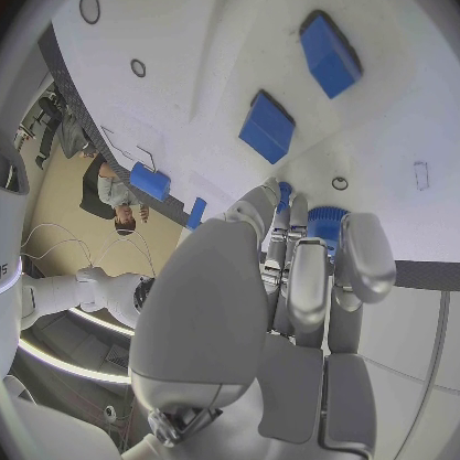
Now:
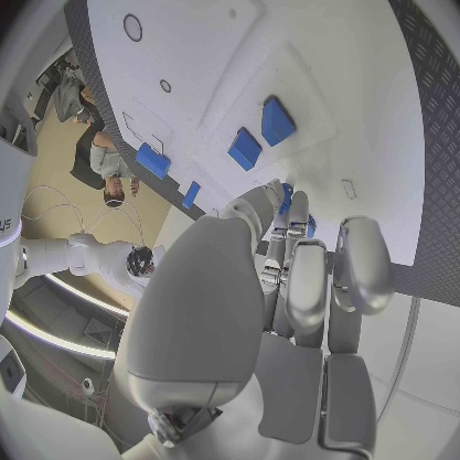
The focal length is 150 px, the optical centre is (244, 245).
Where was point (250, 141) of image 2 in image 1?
[276, 112]
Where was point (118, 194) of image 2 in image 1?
[129, 222]
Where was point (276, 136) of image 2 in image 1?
[341, 74]
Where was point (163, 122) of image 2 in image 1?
[149, 128]
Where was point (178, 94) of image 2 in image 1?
[155, 74]
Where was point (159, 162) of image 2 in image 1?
[155, 181]
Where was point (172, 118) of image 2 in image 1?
[157, 117]
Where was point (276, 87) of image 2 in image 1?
[319, 0]
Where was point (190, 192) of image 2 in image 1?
[195, 210]
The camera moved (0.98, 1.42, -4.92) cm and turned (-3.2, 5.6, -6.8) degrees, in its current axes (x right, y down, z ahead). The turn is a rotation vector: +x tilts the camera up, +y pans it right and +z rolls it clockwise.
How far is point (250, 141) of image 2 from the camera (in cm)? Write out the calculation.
Same point in image 1: (276, 112)
Lens distortion: too large to triangulate
Depth by eye ~ 10.4 cm
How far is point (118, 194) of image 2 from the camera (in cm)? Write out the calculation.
Same point in image 1: (129, 222)
Lens distortion: too large to triangulate
Depth by eye ~ 119.5 cm
